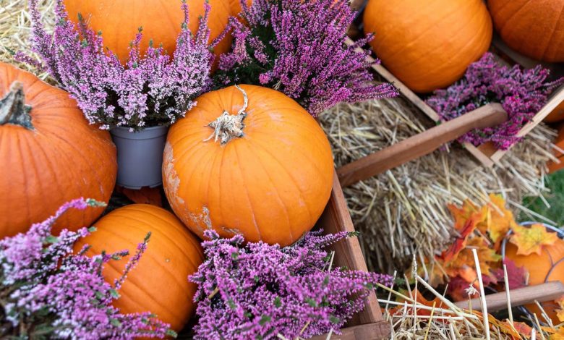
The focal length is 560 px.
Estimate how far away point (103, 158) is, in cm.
93.4
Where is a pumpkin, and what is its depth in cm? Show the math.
Location: (248, 166)
Edges: (165, 149), (330, 182)
Size in the image = sqrt((330 - 165)**2 + (182 - 149)**2) = 168 px
Real size ~ 27.5 cm
Distance = focal length * real size / size in the image = 560 * 27.5 / 168 = 91.7 cm
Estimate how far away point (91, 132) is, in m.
0.924
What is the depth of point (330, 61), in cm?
99.3
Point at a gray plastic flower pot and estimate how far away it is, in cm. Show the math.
Location: (139, 156)
Edges: (138, 188), (140, 131)
Size in the image = sqrt((140 - 138)**2 + (188 - 131)**2) = 57 px
Real size ~ 10.3 cm
Distance = focal length * real size / size in the image = 560 * 10.3 / 57 = 101.2 cm
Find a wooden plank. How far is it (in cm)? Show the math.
Location: (421, 144)
Edges: (340, 179), (502, 109)
Size in the image = sqrt((502 - 340)**2 + (179 - 109)**2) = 176 px
Real size ~ 40.2 cm
Distance = focal length * real size / size in the image = 560 * 40.2 / 176 = 127.9 cm
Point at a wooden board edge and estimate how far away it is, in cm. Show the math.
Location: (348, 247)
Edges: (333, 173), (371, 322)
Size in the image = sqrt((371 - 333)**2 + (322 - 173)**2) = 154 px
Real size ~ 27.3 cm
Distance = focal length * real size / size in the image = 560 * 27.3 / 154 = 99.3 cm
